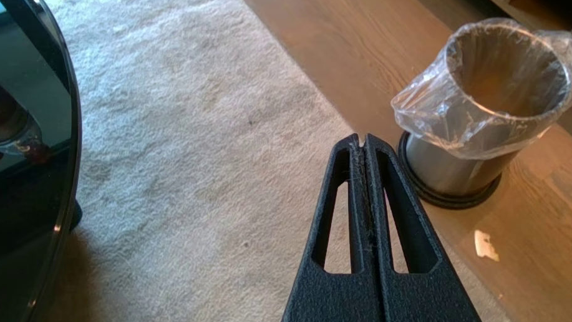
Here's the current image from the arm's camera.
Work out how far the spot at pixel (407, 137) is from the camera's viewpoint. Use inches. Number only.
Answer:
34.9
the spot at pixel (508, 110) vs the spot at pixel (163, 150), which is further away
Answer:
spot at pixel (163, 150)
I'd like to know the distance between the spot at pixel (90, 258) and the spot at pixel (445, 131). Use inches. Number only.
Answer:
26.8
Checking: how far is the spot at pixel (284, 60) from the spot at pixel (163, 150), in inches? Number only.
Answer:
14.7
What depth does the camera see the spot at pixel (90, 258) at, in inches? Number only.
Answer:
31.6
